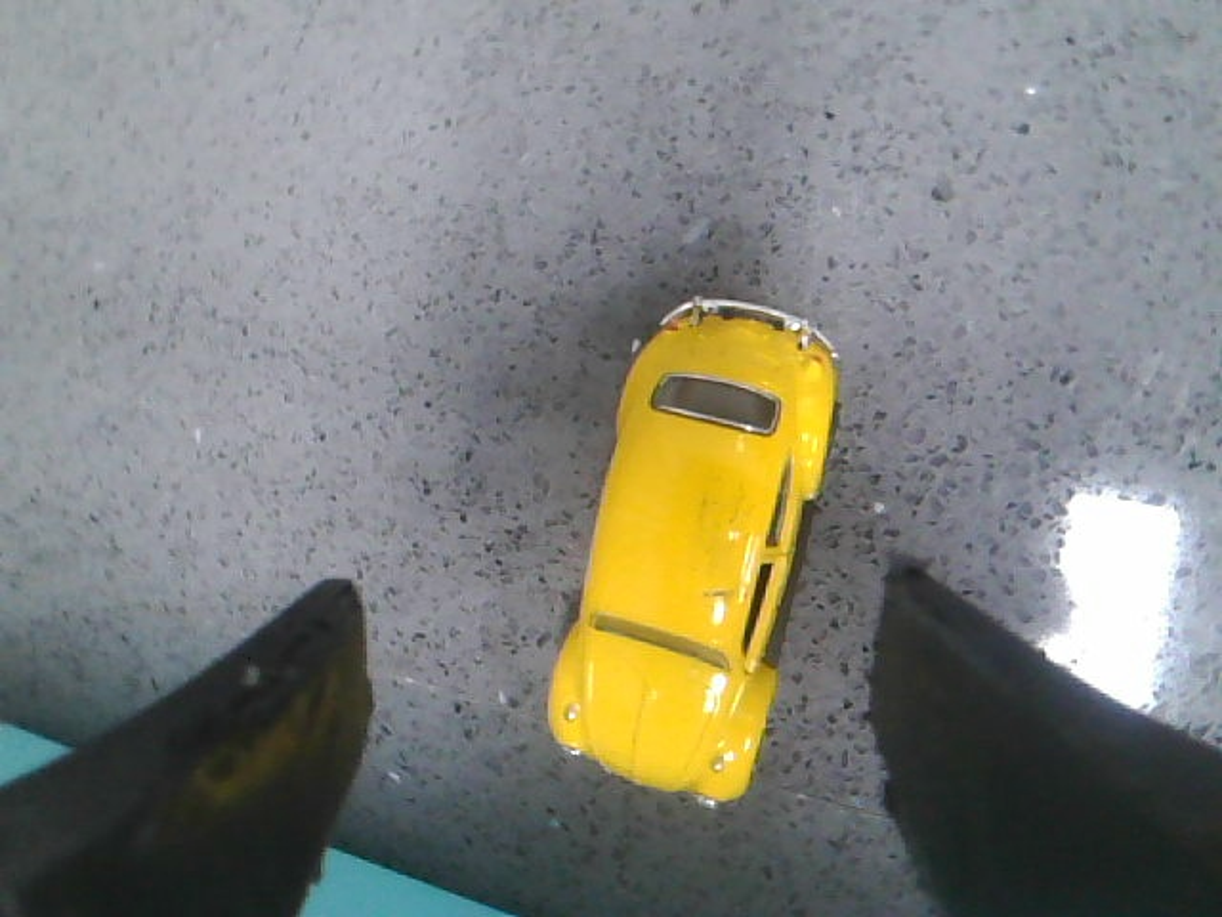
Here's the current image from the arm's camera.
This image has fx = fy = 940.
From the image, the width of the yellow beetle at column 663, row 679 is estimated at 0.040 m.
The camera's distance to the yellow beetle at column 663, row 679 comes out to 0.189 m.
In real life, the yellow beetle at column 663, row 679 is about 0.105 m long.
